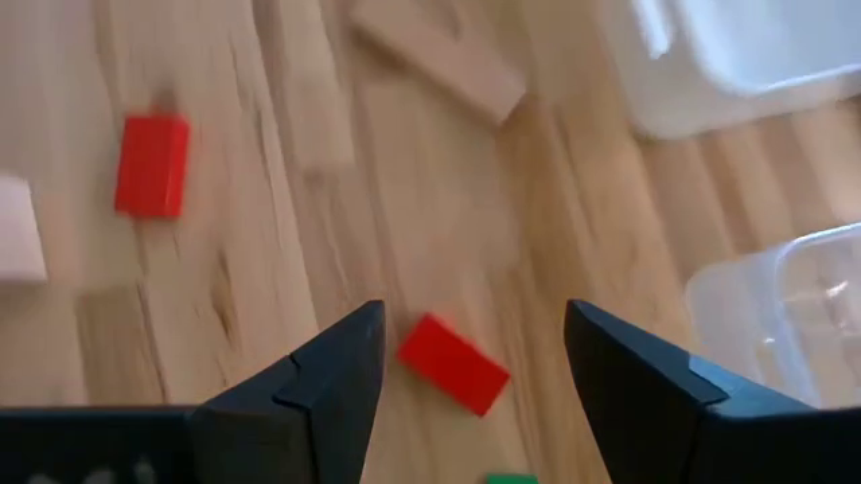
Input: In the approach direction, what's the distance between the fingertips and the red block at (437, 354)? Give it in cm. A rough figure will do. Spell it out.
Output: Eleven centimetres.
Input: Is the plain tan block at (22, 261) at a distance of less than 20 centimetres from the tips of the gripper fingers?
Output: No.
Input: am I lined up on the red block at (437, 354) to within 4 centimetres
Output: No.
